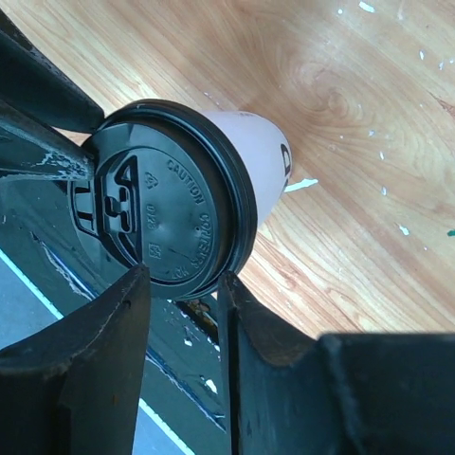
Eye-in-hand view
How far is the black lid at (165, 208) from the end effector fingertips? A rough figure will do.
3 centimetres.
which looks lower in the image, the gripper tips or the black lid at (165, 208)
The gripper tips.
